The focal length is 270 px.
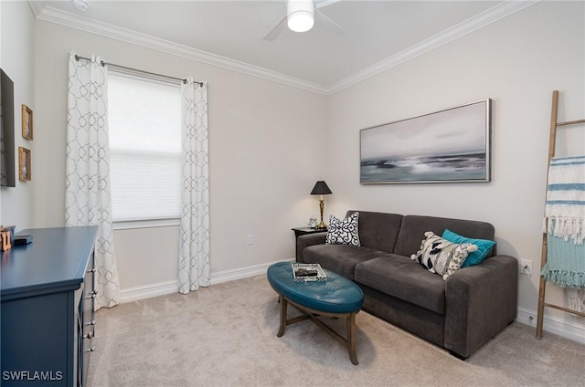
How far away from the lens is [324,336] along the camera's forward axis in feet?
6.94

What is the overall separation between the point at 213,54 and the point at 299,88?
133 cm

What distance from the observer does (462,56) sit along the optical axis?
2.64m

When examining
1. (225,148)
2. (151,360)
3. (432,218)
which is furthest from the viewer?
(225,148)

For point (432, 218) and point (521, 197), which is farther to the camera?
point (432, 218)

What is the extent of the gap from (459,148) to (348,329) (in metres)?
2.05

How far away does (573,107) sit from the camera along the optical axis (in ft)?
6.68

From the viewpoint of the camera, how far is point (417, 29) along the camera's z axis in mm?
2670

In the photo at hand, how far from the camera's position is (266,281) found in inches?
132

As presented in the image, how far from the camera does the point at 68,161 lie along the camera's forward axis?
2436mm

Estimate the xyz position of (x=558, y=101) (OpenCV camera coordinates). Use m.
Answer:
(2.06, -0.71, 2.08)

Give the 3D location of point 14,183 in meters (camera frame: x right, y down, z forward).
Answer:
(-1.77, -0.06, 1.71)

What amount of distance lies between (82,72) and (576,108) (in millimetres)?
4149

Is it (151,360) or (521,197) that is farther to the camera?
(521,197)

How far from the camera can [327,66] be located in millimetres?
3479

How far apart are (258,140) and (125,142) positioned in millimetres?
1536

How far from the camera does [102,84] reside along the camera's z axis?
8.41ft

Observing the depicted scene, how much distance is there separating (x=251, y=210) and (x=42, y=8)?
2744 mm

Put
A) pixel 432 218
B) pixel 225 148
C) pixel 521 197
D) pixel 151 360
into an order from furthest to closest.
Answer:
pixel 225 148 → pixel 432 218 → pixel 521 197 → pixel 151 360

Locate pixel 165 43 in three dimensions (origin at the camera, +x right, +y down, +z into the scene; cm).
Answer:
(-137, -163, 290)

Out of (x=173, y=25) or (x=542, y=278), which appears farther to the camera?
(x=173, y=25)

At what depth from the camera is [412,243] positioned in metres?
2.73

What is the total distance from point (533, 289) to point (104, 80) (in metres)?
4.26
